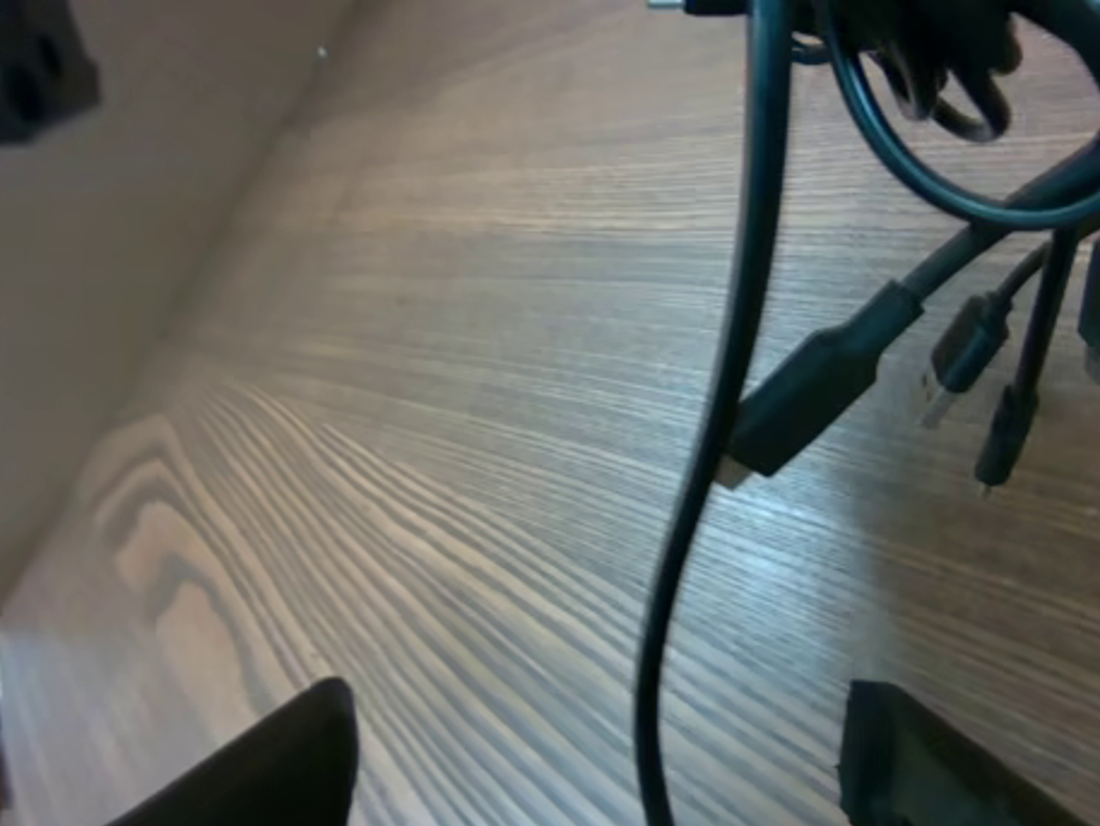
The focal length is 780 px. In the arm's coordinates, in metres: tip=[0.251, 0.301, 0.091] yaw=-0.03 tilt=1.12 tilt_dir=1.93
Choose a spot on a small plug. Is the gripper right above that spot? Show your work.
Small plug: pixel (1016, 400)
Where the gripper would land: (908, 802)
Offset right in the image ~ 0.044 m
Offset up in the image ~ 0.080 m
Image right, in the arm's axes = (cos(yaw), sin(yaw)) = (cos(-0.03), sin(-0.03)) = (1.000, -0.030)
Image up, in the arm's axes = (-sin(yaw), cos(yaw)) = (0.030, 1.000)
Move = offset right * image right + offset up * image up = 0.044 * (1.000, -0.030) + 0.080 * (0.030, 1.000) = (0.046, 0.079) m
New position = tip + move = (0.251, 0.301) + (0.046, 0.079) = (0.297, 0.380) m
Distance to move = sqrt(0.046**2 + 0.079**2) = 0.091 m
Lined up (within 0.02 m)? 0.091 >= 0.02, so no
